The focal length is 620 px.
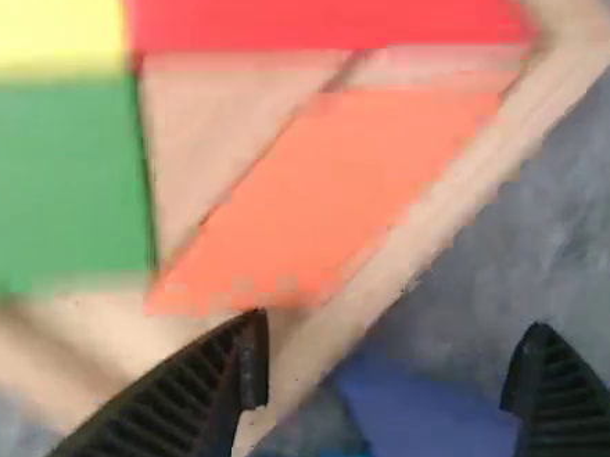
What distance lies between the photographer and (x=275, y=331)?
0.400ft

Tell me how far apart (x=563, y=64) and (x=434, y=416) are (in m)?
0.071

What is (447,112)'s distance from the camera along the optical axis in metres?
0.106

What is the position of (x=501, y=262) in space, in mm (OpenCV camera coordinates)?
(39, 7, 125)

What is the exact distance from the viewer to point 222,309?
113mm

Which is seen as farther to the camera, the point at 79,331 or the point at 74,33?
the point at 79,331

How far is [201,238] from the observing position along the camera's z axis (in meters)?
0.109

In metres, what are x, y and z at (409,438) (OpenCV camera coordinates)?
(0.021, 0.043, 0.127)

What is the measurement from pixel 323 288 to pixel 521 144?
0.142ft

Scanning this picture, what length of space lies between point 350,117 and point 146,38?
3.5 cm

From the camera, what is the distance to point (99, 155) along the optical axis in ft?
0.339

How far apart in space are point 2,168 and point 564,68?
94 millimetres

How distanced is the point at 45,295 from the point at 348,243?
2.23 inches

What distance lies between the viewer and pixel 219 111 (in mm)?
104

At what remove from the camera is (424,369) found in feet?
0.430

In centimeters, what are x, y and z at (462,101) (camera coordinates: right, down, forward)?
(2.7, -2.2, 10.6)

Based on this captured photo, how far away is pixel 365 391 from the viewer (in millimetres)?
123

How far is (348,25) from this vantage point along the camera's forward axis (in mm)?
100

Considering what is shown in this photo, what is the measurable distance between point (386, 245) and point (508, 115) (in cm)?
3.1

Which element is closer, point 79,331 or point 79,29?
point 79,29
